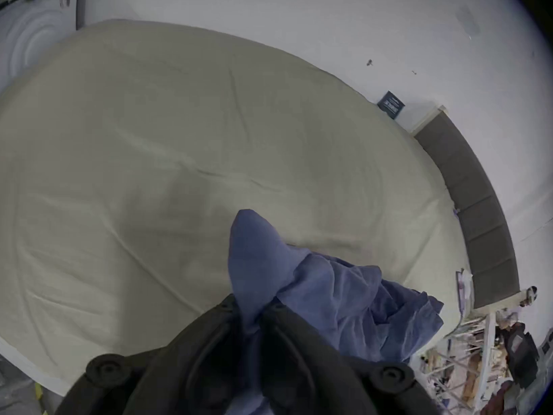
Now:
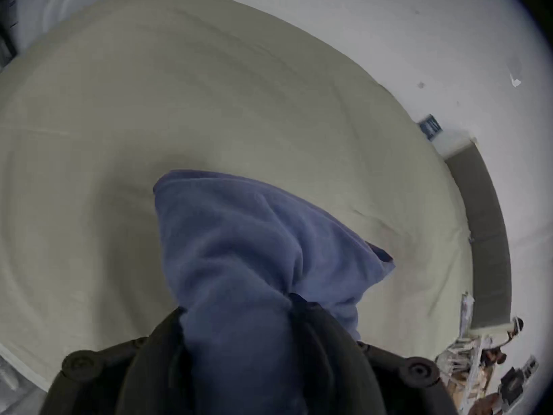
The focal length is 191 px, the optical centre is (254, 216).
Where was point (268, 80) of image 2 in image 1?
[141, 90]
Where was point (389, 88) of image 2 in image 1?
[334, 73]
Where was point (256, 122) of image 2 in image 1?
[113, 124]
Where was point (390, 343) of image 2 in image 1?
hidden
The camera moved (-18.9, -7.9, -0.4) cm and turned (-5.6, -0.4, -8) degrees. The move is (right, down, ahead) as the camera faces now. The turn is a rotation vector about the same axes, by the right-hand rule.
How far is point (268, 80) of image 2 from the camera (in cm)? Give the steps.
Same point in image 1: (141, 90)
Lens distortion: too large to triangulate
Depth by eye ≈ 23.7 cm
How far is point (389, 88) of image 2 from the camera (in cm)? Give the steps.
Same point in image 1: (334, 73)
Lens distortion: too large to triangulate
Depth by eye ≈ 70.6 cm
